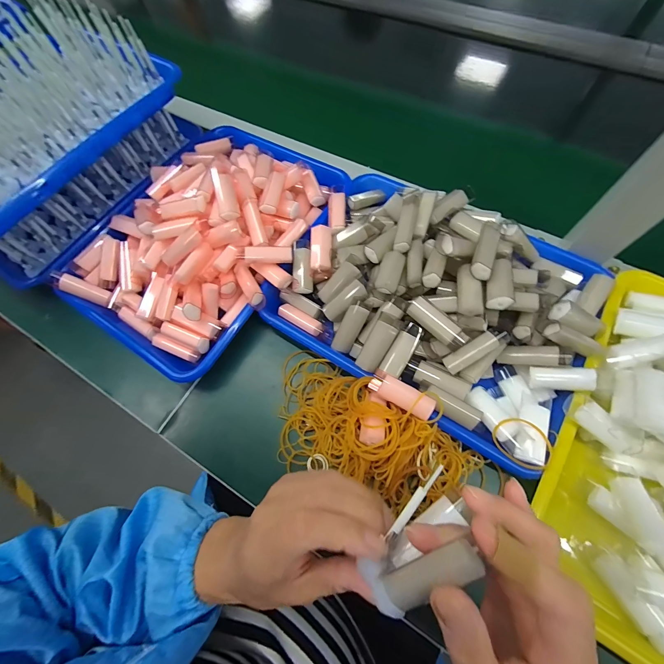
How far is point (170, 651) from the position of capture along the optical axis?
0.634ft

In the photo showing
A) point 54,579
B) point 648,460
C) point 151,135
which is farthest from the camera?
point 151,135

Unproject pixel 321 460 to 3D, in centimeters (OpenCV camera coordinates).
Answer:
(-1.1, 12.4, 29.7)

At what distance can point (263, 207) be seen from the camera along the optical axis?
1.157 feet

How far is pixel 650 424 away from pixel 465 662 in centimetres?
22.3

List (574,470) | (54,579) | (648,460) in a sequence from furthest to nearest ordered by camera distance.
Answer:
1. (574,470)
2. (648,460)
3. (54,579)

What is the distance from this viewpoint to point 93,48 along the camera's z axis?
37.7 centimetres

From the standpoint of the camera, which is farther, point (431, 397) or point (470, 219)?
point (470, 219)

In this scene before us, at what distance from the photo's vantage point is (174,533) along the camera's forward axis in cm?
24.0

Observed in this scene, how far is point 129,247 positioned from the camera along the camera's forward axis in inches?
14.80

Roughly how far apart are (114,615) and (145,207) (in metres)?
0.413

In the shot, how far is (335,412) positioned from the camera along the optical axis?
0.301 m

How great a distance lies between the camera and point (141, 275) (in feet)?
1.179

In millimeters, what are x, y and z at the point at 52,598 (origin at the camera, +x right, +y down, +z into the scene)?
(-206, 197, 227)

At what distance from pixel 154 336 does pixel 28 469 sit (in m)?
1.751

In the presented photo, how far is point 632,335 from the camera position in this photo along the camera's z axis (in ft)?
0.950

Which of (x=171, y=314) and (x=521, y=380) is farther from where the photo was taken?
(x=171, y=314)

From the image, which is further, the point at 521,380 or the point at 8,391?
the point at 8,391

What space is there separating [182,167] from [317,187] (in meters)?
0.172

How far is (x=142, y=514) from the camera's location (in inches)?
10.45

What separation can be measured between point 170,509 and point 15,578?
0.106 meters

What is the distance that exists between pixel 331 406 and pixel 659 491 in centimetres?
28.0

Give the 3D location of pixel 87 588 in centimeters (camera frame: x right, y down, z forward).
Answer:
(-17.3, 18.1, 21.7)
